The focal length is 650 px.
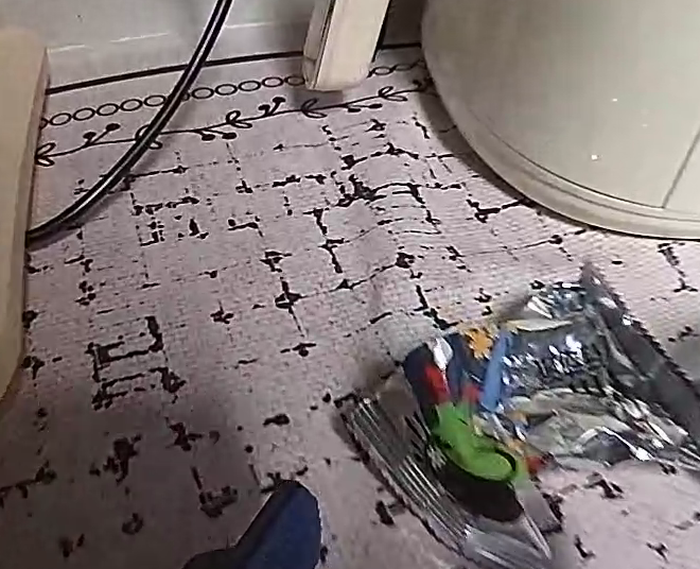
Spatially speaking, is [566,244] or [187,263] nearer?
[187,263]

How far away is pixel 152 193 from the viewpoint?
0.25 meters

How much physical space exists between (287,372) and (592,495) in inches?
3.81

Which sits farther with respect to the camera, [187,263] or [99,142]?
[99,142]

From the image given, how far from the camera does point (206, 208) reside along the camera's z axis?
244 mm

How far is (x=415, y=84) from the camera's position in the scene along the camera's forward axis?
31.7 centimetres

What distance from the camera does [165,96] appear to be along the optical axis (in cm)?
29.6

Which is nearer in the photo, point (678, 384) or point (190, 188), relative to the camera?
point (678, 384)

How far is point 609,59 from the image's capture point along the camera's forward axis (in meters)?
0.20

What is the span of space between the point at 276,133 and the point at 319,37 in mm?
47

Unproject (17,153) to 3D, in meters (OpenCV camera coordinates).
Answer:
(-0.126, -0.047, 0.216)

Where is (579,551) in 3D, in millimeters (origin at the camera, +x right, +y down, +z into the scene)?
(60, 73, 159)

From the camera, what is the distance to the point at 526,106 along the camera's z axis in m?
0.23

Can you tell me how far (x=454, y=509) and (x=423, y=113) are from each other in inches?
7.92

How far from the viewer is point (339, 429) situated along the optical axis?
0.599ft

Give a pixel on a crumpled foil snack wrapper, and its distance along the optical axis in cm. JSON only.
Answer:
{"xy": [523, 404], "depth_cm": 16.2}

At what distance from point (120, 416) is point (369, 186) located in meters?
0.13

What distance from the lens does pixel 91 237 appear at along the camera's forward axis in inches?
9.00
